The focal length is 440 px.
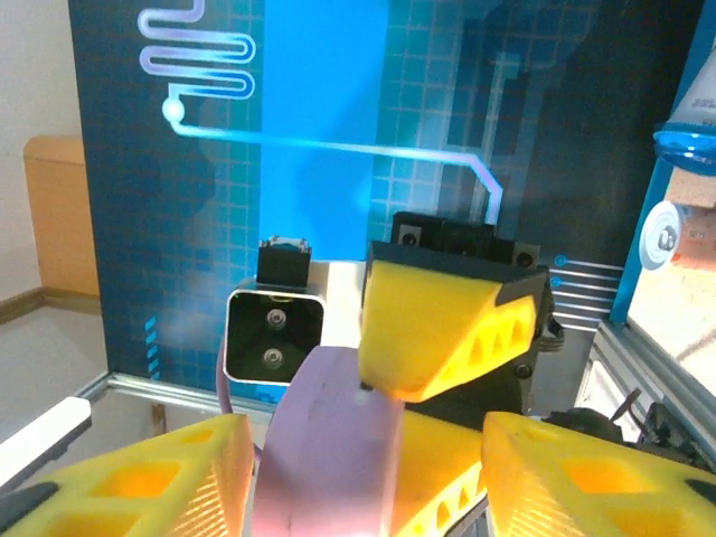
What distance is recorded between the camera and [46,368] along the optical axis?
6.667ft

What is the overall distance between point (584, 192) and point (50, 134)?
215.8 centimetres

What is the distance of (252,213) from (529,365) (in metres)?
0.661

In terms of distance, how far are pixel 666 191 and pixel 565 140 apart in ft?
0.496

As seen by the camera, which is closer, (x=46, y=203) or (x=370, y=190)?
(x=370, y=190)

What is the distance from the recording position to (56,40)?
1856 mm

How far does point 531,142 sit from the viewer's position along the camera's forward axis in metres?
0.650

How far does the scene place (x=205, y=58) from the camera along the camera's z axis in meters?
0.694

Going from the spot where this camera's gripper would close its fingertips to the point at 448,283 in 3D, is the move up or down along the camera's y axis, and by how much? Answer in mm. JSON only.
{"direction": "up", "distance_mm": 32}

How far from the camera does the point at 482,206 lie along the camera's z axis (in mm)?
691

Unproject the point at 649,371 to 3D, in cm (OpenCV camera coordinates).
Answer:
(36.5, 12.5, 54.6)

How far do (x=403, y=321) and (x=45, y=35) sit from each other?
237.4 centimetres

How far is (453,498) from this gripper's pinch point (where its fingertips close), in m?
0.050

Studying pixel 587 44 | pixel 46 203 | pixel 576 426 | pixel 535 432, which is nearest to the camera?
pixel 535 432

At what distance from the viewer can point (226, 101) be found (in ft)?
2.325

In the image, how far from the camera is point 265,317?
18.5 cm

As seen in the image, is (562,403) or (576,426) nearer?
(576,426)

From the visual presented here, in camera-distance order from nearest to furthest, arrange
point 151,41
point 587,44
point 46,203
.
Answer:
point 587,44, point 151,41, point 46,203

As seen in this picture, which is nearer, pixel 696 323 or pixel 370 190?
pixel 696 323

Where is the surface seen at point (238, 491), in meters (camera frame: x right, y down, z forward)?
(-0.025, 0.045, 0.089)

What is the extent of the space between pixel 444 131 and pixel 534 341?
1.848ft

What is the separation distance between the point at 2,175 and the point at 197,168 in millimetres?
1517

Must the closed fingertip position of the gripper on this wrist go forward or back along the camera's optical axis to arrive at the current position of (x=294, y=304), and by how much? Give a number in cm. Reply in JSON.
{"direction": "forward", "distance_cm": 9.2}

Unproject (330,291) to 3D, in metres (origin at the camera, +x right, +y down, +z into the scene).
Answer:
(-0.013, 0.008, 0.201)

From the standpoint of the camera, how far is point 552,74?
0.619 m

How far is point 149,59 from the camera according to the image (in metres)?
0.709

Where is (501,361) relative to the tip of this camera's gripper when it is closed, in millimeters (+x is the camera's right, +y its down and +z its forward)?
(39, -10, 30)
